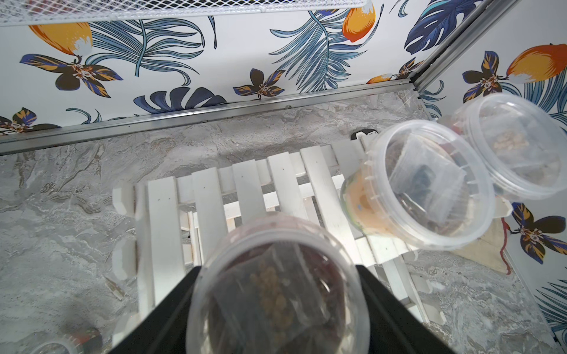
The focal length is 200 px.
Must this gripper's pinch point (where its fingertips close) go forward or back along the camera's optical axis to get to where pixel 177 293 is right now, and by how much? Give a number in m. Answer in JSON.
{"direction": "back", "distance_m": 0.021}

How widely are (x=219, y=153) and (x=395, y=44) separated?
50.8 cm

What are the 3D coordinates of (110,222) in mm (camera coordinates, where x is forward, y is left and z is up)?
(386, 328, -104)

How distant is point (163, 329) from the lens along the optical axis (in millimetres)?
63

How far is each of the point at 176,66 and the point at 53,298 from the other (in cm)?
43.8

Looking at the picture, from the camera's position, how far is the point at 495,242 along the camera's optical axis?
0.46 meters

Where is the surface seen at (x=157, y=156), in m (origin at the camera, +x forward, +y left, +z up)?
(0.441, 0.270, 0.020)

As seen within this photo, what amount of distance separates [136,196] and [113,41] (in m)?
0.33

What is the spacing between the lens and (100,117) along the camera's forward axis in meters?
0.46

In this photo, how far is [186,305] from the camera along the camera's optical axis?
0.240ft

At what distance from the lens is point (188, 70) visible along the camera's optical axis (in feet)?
1.35

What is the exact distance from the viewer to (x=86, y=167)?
0.41m

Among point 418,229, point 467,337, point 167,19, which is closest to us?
point 418,229

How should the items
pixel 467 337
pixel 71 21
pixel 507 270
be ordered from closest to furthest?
pixel 71 21 → pixel 467 337 → pixel 507 270

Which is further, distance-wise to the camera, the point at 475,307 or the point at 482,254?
the point at 482,254

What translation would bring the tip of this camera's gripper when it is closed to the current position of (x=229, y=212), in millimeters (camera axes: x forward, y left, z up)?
(59, 39, 17)

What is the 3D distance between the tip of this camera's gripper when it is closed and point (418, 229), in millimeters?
71

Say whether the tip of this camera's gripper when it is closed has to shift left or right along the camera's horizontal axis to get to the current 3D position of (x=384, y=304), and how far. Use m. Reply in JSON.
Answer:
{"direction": "right", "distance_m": 0.038}

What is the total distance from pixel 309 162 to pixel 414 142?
0.262ft

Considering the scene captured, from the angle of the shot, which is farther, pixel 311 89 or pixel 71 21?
pixel 311 89

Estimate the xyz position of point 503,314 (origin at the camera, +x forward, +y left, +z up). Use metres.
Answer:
(0.417, -0.470, -0.293)

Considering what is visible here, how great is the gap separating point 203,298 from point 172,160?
43.1cm

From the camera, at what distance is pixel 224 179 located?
163 millimetres

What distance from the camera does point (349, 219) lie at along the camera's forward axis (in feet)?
0.52

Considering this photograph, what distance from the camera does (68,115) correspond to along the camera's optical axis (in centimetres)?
43.1

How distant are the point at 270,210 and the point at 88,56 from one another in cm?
42.2

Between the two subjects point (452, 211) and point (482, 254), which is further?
point (482, 254)
